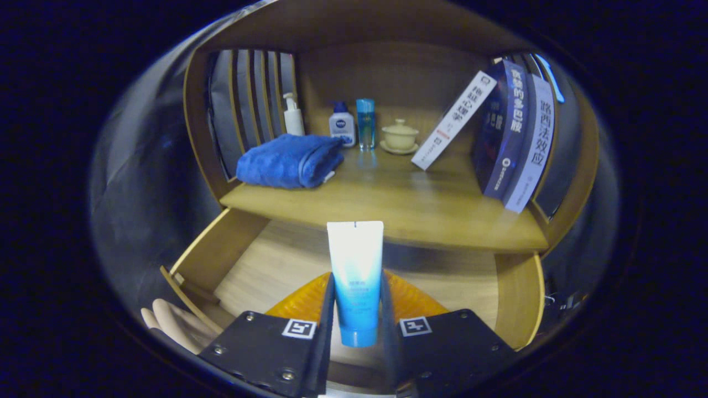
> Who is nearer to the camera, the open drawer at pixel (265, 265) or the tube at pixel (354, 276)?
The tube is closest.
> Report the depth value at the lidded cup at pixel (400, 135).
Somewhere near 32.8 centimeters.
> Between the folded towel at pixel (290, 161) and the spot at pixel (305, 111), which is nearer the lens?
The folded towel at pixel (290, 161), by the look of it.
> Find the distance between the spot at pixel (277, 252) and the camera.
It's 29.5 centimeters away.
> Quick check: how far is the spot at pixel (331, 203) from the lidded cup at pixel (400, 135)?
Roughly 21.7 centimeters.
